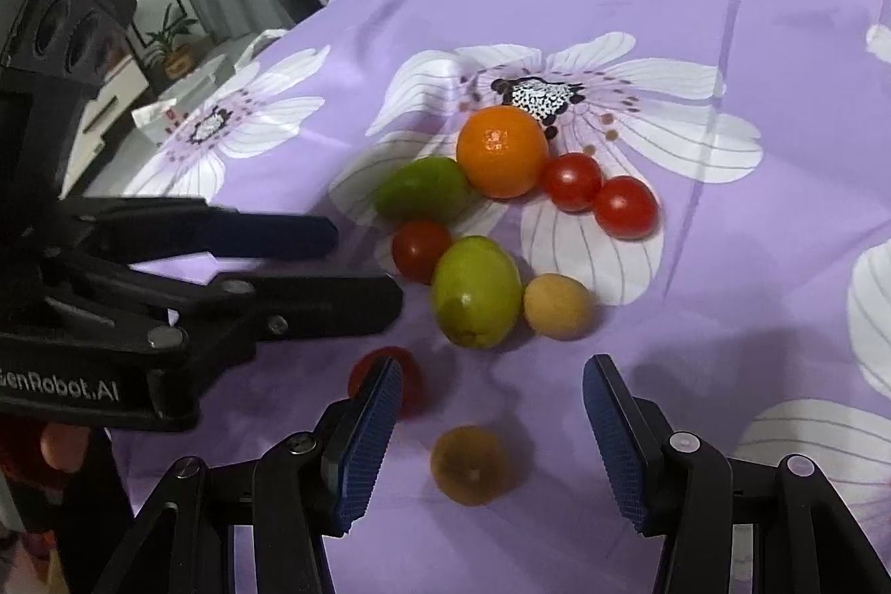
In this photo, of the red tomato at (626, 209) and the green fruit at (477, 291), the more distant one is the red tomato.
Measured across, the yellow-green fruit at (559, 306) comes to 1 inch.
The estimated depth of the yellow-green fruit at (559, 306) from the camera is 6 inches.
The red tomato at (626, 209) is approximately 1 inch in width.
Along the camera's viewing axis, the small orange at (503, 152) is 7 inches out.
